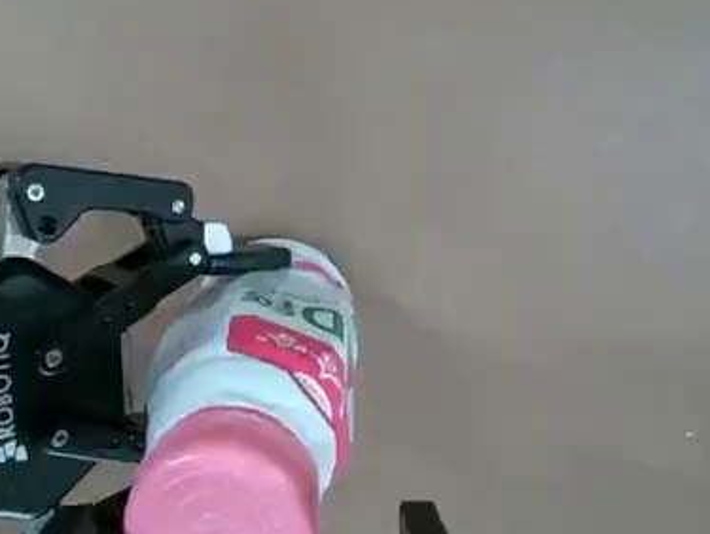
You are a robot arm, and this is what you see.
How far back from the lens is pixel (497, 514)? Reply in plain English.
About 361 millimetres.
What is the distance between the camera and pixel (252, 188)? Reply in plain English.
The depth is 330 millimetres.
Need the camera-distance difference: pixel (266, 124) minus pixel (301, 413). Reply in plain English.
Around 156 millimetres deeper.
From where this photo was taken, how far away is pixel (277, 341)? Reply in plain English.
191 millimetres from the camera.
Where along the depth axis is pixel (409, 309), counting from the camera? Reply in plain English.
342 millimetres or so.
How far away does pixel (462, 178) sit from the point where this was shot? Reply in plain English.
I'd say 333 millimetres.
